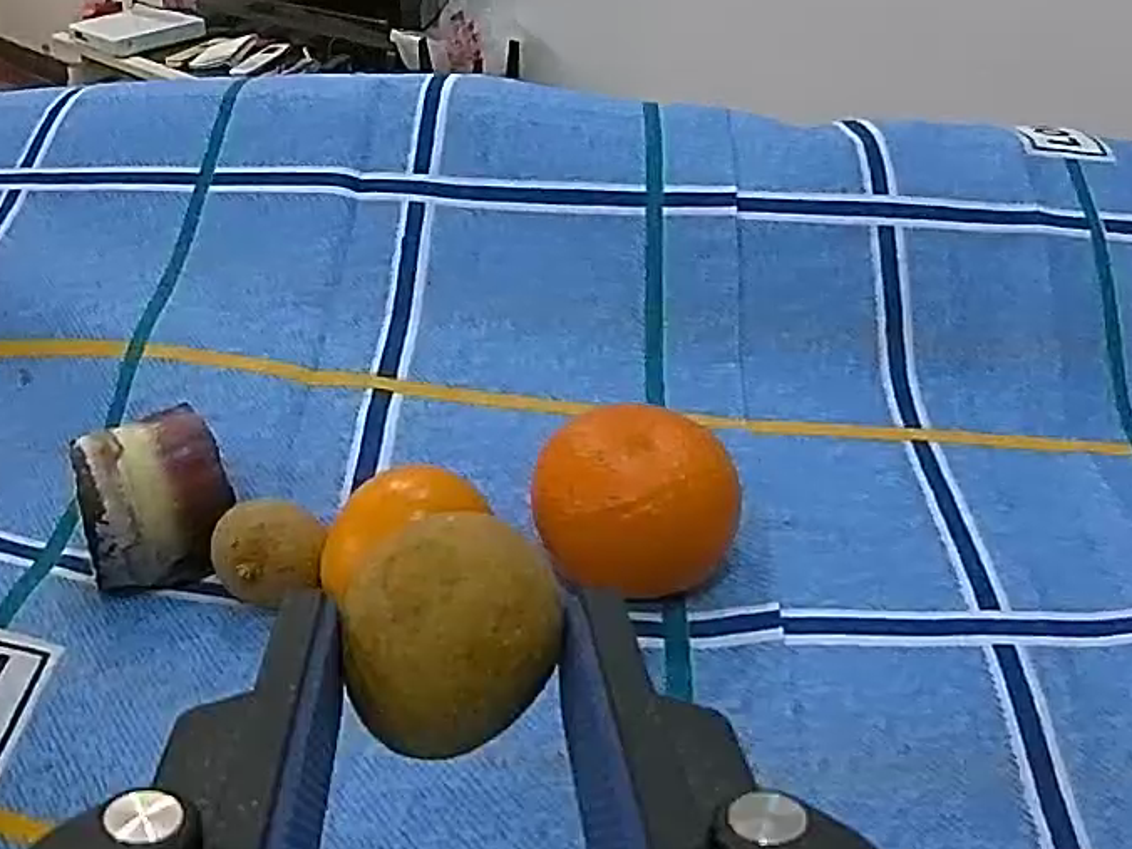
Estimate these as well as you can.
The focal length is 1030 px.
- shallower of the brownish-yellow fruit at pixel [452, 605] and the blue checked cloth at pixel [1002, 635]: The brownish-yellow fruit.
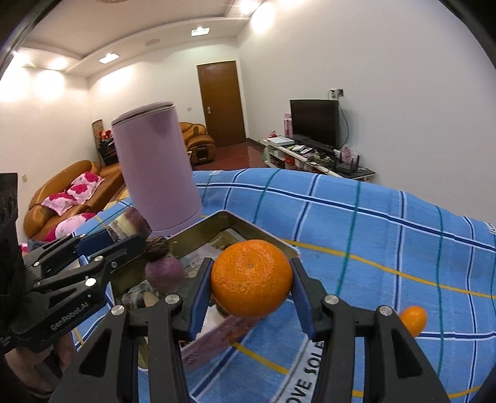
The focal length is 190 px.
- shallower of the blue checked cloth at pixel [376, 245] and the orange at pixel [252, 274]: The orange.
